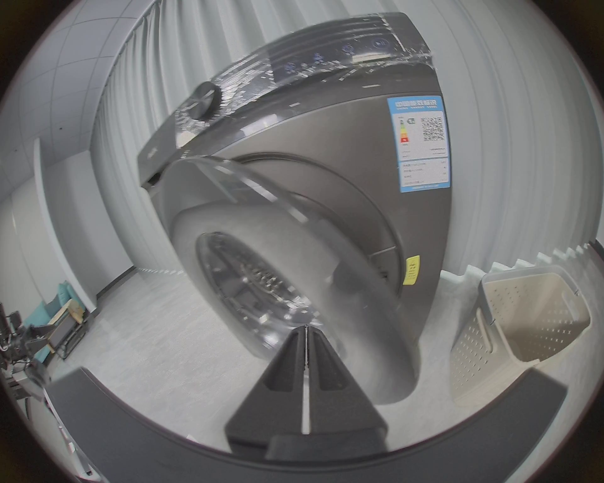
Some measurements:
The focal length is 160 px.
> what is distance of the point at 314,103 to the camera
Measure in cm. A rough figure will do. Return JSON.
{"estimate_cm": 15}
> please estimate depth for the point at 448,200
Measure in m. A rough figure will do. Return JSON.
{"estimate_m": 0.16}
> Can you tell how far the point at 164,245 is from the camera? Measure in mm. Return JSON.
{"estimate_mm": 1468}
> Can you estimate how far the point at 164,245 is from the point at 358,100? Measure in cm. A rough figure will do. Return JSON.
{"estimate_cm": 206}
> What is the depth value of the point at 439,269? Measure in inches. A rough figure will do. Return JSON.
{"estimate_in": 8}
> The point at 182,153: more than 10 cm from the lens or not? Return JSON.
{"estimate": true}
